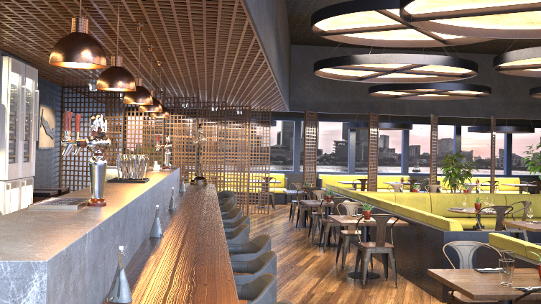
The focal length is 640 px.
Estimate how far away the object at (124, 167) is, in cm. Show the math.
Edge pixels: (123, 153), (123, 179)
Real span ≈ 19.4 cm
Apparent span = 179 − 153 = 26 px
Distance = focal length × real span ÷ apparent span = 640 × 19.4 ÷ 26 = 477.5 cm
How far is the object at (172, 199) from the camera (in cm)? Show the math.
Edge pixels: (174, 188), (170, 210)
Real span ≈ 21.4 cm
Apparent span = √((174 − 170)² + (210 − 188)²) = 22 px
Distance = focal length × real span ÷ apparent span = 640 × 21.4 ÷ 22 = 622.5 cm
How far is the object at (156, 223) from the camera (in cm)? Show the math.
Edge pixels: (156, 204), (156, 238)
Real span ≈ 21.4 cm
Apparent span = 238 − 204 = 34 px
Distance = focal length × real span ÷ apparent span = 640 × 21.4 ÷ 34 = 402.8 cm
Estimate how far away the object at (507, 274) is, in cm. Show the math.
Edge pixels: (506, 258), (506, 286)
Real span ≈ 19.3 cm
Apparent span = 286 − 258 = 28 px
Distance = focal length × real span ÷ apparent span = 640 × 19.3 ÷ 28 = 441.1 cm
